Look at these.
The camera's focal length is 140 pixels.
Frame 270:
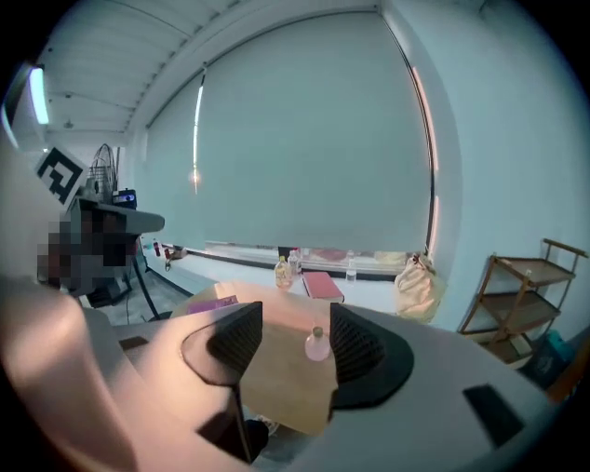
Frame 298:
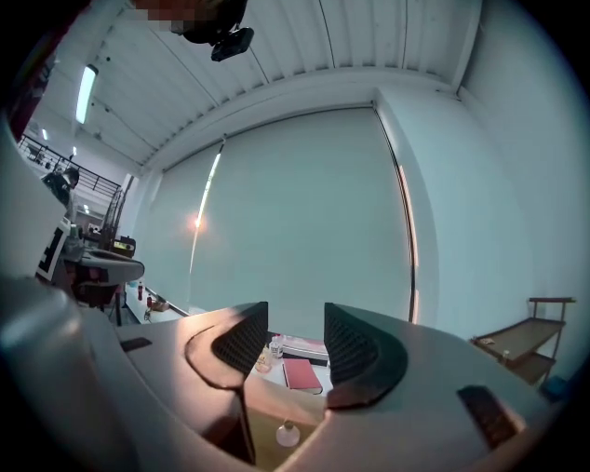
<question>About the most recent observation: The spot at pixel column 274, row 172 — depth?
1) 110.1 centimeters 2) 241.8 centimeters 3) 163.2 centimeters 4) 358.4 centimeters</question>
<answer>1</answer>
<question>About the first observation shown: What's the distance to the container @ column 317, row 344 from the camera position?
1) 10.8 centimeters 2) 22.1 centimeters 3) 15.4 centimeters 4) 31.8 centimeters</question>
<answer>4</answer>
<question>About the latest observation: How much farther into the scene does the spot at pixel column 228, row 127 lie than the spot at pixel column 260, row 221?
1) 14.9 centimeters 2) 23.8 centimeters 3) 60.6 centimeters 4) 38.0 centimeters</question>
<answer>4</answer>
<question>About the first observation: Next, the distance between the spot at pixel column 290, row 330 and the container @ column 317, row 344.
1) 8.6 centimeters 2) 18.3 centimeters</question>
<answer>2</answer>
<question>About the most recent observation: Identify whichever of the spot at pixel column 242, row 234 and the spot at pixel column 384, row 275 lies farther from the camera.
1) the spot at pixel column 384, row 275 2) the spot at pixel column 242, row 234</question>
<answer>2</answer>
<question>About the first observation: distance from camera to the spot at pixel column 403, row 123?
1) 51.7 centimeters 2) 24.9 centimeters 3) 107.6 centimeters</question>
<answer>1</answer>
